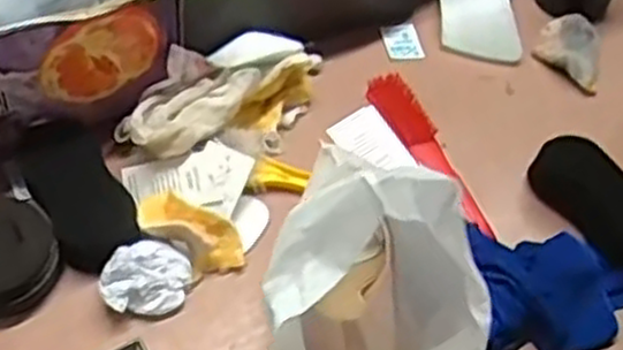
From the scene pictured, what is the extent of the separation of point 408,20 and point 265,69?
19.0 cm

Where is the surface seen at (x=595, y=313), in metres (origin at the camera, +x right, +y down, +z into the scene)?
(0.216, 0.106, 0.657)

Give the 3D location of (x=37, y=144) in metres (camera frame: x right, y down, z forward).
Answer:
(-0.227, -0.025, 0.709)

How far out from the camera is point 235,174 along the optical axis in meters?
0.684

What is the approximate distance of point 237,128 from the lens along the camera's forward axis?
71.9cm

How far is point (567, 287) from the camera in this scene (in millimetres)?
653

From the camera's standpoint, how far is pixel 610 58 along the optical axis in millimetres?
895

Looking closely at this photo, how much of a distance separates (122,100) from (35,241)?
5.83 inches

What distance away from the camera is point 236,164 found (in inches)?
26.99

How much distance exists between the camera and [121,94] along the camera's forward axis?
0.717 metres

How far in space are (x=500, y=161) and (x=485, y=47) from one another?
13.6cm

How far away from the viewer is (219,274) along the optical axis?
2.182 feet

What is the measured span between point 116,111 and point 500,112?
33.7 centimetres

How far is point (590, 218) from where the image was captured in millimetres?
703

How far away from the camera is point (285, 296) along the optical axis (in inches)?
17.65

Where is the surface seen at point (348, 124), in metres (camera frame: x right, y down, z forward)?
(0.032, -0.043, 0.763)
